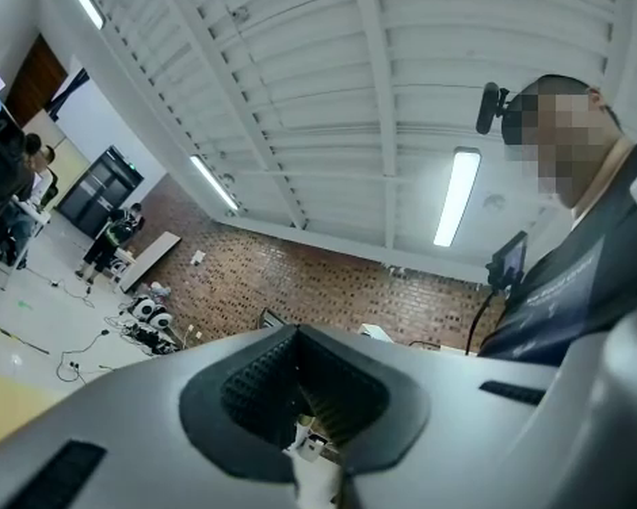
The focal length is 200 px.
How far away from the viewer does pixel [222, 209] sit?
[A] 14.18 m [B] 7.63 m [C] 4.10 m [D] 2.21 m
[C]
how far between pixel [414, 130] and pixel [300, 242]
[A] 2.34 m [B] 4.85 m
[A]
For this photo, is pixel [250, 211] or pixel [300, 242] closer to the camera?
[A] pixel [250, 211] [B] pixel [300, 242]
[B]
